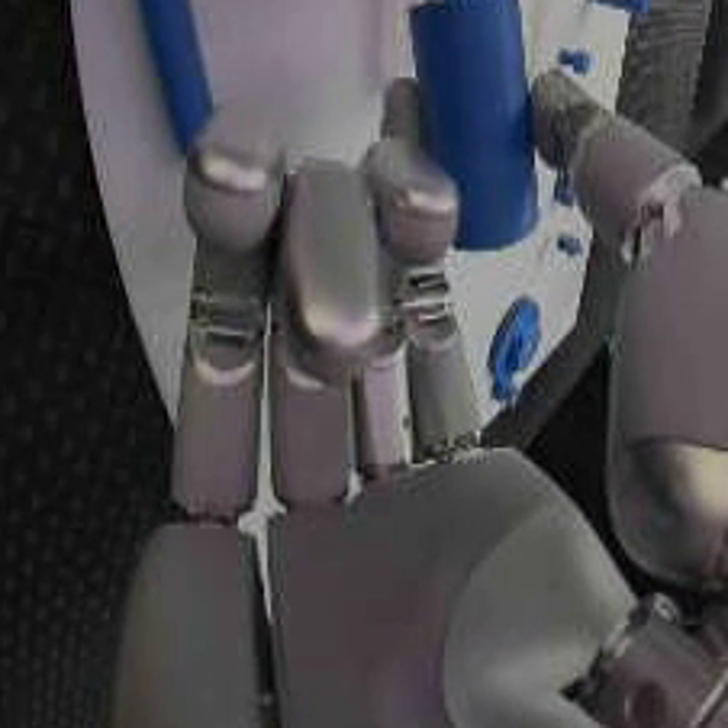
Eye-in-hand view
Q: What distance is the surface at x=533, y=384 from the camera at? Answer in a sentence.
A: The depth of the surface at x=533, y=384 is 43.7 cm.
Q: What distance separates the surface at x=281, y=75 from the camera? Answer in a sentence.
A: Relative to the camera, the surface at x=281, y=75 sits at a depth of 14.2 cm.
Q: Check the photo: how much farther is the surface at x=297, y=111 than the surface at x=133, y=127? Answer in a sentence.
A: The extra depth of the surface at x=297, y=111 over the surface at x=133, y=127 is 3.0 cm.
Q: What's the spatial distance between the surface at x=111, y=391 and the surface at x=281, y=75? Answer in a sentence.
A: The 3D distance between the surface at x=111, y=391 and the surface at x=281, y=75 comes to 11.5 cm.
